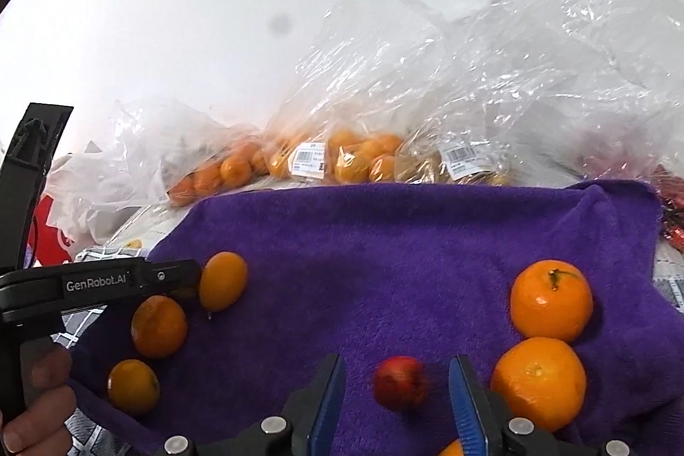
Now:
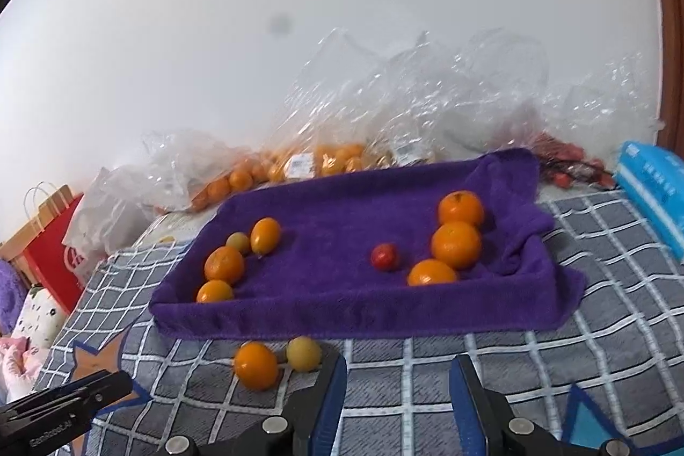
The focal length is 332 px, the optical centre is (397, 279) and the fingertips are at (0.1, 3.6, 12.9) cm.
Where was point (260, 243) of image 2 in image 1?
[211, 293]
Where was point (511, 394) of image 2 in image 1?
out of view
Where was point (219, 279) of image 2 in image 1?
[142, 357]
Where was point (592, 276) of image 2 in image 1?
out of view
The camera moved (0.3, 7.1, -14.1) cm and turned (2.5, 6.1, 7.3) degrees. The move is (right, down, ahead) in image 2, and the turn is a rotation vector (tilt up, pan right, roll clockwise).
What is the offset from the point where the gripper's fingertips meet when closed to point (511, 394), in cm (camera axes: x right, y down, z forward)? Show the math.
Same point in image 1: out of view, so can't triangulate
Depth by eye ≈ 18.2 cm
Right of the camera ≈ 6.9 cm
Down from the camera ≈ 6.9 cm
Offset = (right, down, depth) − fingertips = (6.9, 6.9, 18.2) − (0.1, 3.6, 12.9) = (6.8, 3.3, 5.3) cm
Between the fingers? no
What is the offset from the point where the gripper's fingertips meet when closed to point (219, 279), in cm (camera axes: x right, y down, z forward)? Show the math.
Same point in image 1: (142, 357)
Lens distortion: too large to triangulate
Depth by eye ≈ 27.9 cm
Right of the camera ≈ -16.7 cm
Down from the camera ≈ -0.1 cm
Offset = (right, down, depth) − fingertips = (-16.7, -0.1, 27.9) − (0.1, 3.6, 12.9) = (-16.8, -3.7, 15.0) cm
Between the fingers? no
